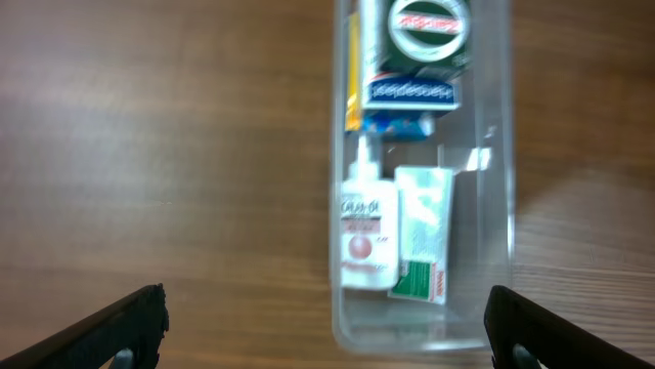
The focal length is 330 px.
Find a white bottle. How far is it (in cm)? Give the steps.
Pixel: (369, 193)
Endpoints: (369, 135), (369, 289)
Apparent size = 289 - 135 = 154 px
Real size ≈ 13.7 cm
Depth = focal length · real size / apparent size = 330 · 13.7 / 154 = 29.4 cm
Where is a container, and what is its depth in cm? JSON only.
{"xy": [383, 324], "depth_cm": 32.6}
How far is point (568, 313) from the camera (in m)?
0.35
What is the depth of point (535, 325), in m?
0.07
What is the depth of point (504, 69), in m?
0.36
